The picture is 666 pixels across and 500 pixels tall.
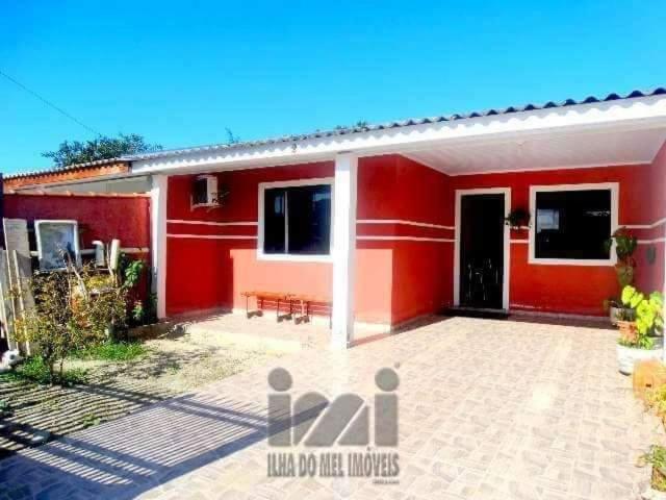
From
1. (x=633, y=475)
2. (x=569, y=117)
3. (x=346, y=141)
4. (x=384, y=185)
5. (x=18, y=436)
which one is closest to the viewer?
(x=633, y=475)

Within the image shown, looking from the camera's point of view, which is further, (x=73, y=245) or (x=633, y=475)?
(x=73, y=245)

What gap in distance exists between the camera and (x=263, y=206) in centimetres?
929

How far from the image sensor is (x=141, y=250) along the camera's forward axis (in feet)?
27.5

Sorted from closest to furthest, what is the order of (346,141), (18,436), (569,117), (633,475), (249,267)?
(633,475) < (18,436) < (569,117) < (346,141) < (249,267)

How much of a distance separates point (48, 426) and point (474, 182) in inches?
355

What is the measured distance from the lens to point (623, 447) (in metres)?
3.31

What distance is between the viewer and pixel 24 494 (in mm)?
2758

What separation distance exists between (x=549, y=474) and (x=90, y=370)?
5796 millimetres

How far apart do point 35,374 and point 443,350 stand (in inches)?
227

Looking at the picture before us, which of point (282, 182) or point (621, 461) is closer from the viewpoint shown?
point (621, 461)

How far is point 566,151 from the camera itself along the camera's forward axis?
721 centimetres

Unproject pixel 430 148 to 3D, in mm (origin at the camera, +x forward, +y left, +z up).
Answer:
(6160, -1465, 1527)

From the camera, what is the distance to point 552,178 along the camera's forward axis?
887cm

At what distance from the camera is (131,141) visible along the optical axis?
36250 mm

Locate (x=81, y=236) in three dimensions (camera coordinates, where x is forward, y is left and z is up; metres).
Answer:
(7.43, 4.56, 0.24)

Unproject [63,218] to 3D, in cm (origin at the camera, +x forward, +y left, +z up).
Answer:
(721, 474, 56)

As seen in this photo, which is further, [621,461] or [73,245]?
[73,245]

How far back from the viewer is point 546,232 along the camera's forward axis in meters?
9.09

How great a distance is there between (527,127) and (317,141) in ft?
9.83

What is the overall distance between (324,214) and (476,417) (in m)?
5.40

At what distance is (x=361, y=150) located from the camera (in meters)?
6.44

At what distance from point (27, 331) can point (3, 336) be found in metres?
1.35
